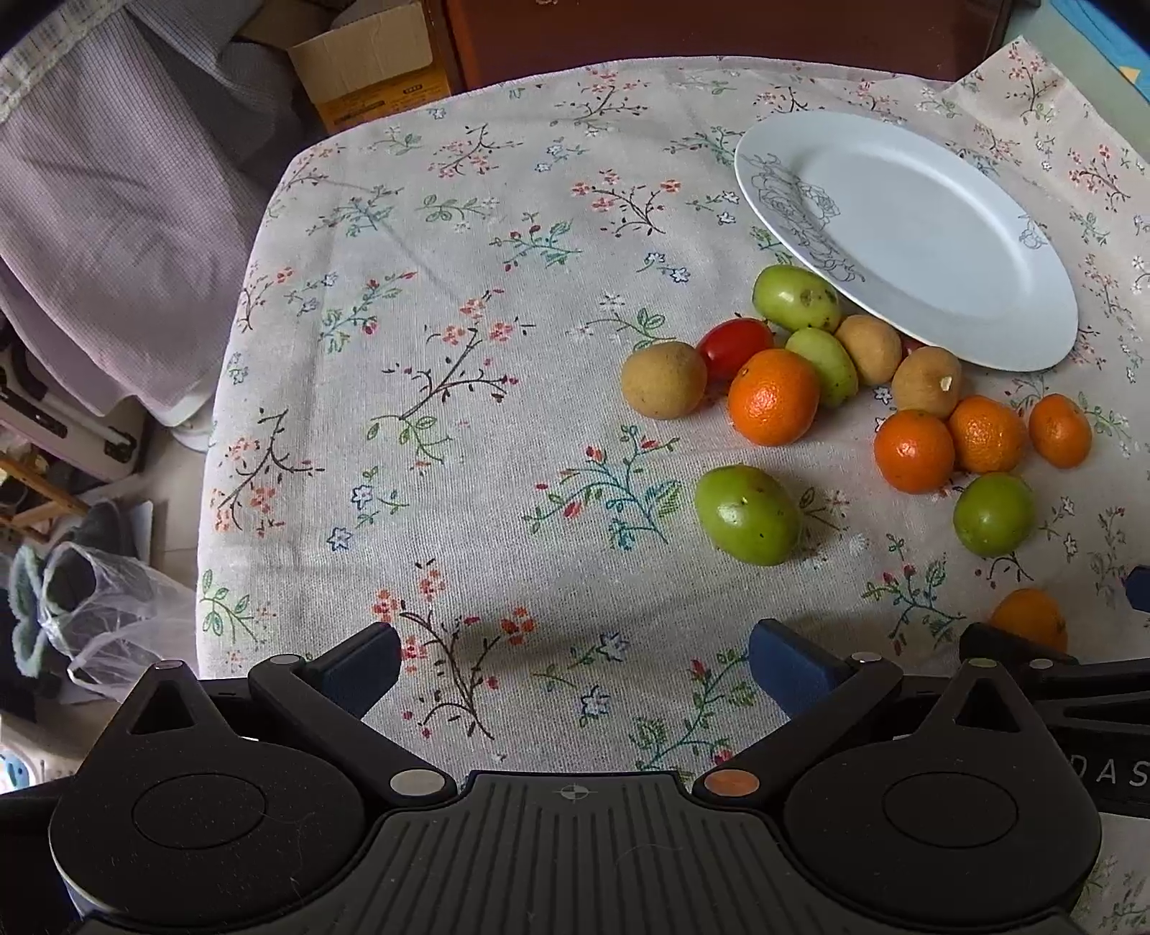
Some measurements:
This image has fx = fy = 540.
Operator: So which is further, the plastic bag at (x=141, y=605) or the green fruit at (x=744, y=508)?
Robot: The plastic bag
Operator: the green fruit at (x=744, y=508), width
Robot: Approx. 35 mm
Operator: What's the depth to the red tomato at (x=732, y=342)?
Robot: Approx. 181 mm
